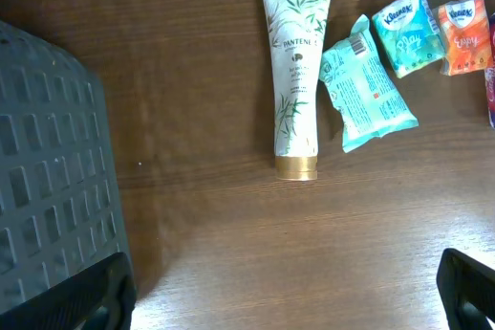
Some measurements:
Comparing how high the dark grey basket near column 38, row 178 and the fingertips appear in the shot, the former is higher.
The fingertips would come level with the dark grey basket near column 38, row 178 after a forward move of 13 cm.
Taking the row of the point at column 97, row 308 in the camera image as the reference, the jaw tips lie above it.
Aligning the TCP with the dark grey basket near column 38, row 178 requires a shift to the left.
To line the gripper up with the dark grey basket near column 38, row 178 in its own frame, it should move 19 cm left and 4 cm down.
